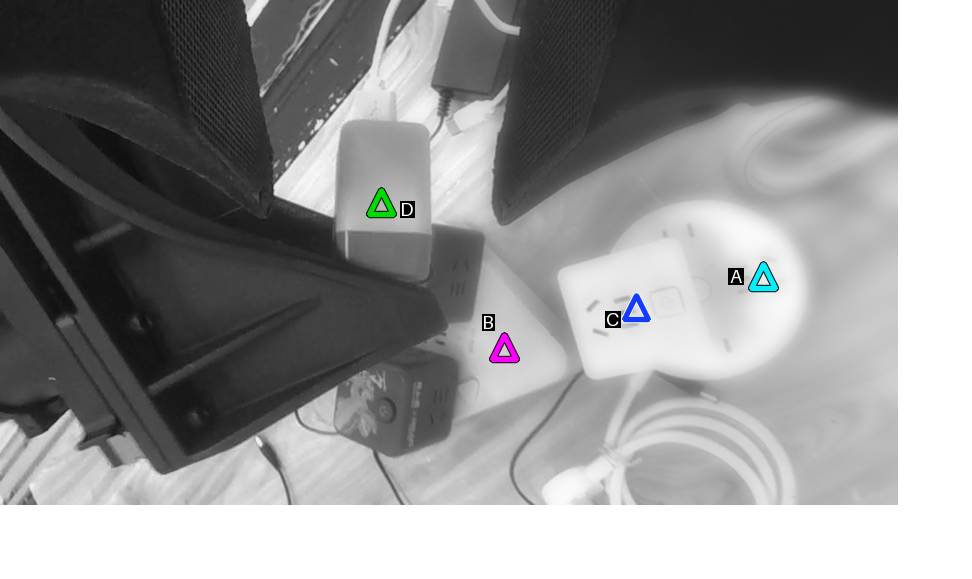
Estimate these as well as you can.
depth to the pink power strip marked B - 13 inches.
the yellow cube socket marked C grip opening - 2 inches.
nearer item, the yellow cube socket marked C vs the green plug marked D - The green plug.
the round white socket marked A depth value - 11 inches.
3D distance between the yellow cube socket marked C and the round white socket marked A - 3 inches.
